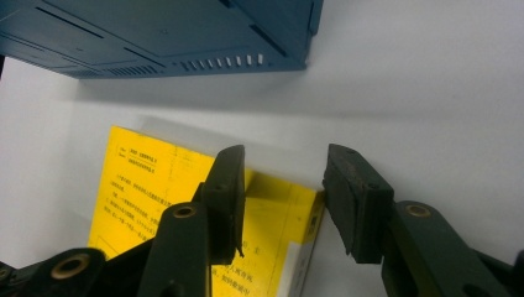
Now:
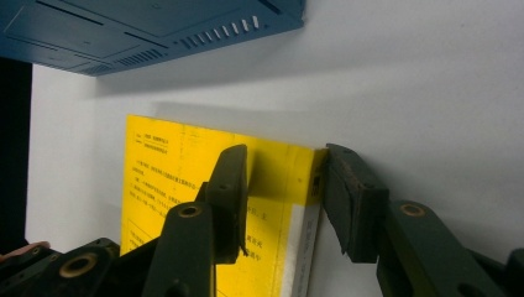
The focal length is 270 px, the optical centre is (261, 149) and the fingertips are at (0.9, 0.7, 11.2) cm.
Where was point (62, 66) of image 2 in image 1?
[43, 64]
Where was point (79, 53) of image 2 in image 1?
[68, 57]
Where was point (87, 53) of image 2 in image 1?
[76, 58]
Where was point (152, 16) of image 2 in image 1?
[157, 39]
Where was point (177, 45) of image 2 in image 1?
[175, 66]
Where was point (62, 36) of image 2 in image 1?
[53, 40]
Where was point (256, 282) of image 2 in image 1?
out of view
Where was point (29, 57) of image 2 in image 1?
[6, 51]
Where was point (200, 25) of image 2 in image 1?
[204, 53]
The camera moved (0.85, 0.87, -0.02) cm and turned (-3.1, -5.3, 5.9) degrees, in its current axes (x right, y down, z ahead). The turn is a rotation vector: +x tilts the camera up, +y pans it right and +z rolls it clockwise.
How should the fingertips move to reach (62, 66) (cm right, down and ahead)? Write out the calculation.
In image 1: (43, 64)
Lens distortion: small
Without the rotation = (43, 64) rotated by (3.1, 5.3, -5.9) degrees = (71, 75)
Disparity in x = 71 − 62 = 9 px, too small to triangulate
Estimated depth ≈ 23.7 cm
Right of the camera ≈ -17.8 cm
Down from the camera ≈ -7.4 cm
From the fingertips = (right, down, depth) − fingertips = (-17.8, -7.4, 23.7) − (0.9, 0.7, 11.2) = (-18.7, -8.1, 12.5) cm
Would closing now pinch that exact spot? no
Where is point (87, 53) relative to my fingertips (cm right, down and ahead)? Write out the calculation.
In image 1: (76, 58)
Lens distortion: small
Without the rotation = (76, 58) rotated by (3.1, 5.3, -5.9) degrees = (99, 65)
Disparity in x = 99 − 87 = 12 px
Pixels from centre = 99 − 261 = -162 px
Depth = (focal length × move right − pixels from centre × move ahead) ÷ disparity = (270 × 0.85 − (-162) × (-0.02)) ÷ 12 = (229.5 − 3.24) ÷ 12 = 226.26 ÷ 12 = 18.9 cm
Right of the camera ≈ -12.4 cm
Down from the camera ≈ -6.8 cm
From the fingertips = (right, down, depth) − fingertips = (-12.4, -6.8, 18.9) − (0.9, 0.7, 11.2) = (-13.3, -7.5, 7.7) cm
Would closing now pinch that exact spot? no
